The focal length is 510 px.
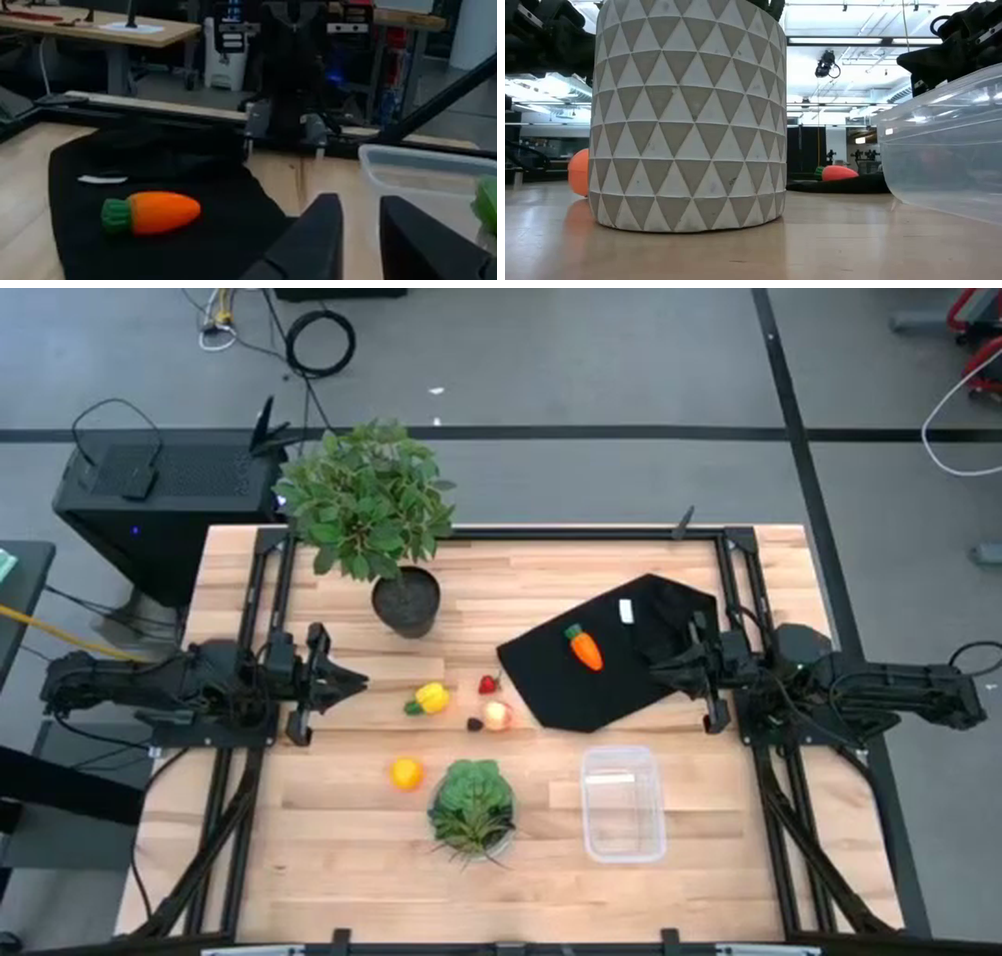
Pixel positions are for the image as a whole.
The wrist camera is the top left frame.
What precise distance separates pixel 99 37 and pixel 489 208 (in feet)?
6.959

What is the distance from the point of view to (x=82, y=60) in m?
2.737

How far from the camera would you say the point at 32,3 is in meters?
2.693

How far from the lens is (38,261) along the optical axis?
445 millimetres

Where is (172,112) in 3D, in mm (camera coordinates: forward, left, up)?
(868, 123, 47)

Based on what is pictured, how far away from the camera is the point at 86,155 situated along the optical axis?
64.5 cm

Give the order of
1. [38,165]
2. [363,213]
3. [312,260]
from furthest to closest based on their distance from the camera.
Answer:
[38,165] → [363,213] → [312,260]

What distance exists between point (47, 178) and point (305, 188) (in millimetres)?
298

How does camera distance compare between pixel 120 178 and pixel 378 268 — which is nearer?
pixel 378 268

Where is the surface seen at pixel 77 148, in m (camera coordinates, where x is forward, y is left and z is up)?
(0.654, 0.207, -0.009)

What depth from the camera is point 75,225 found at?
19.72 inches

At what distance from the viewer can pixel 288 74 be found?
0.740 meters

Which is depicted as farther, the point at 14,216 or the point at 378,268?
the point at 14,216

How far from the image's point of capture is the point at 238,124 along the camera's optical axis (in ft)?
2.706

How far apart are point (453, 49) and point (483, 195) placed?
4.973 m

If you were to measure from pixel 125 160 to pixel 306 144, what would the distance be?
0.262 m

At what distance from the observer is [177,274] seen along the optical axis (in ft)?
1.423
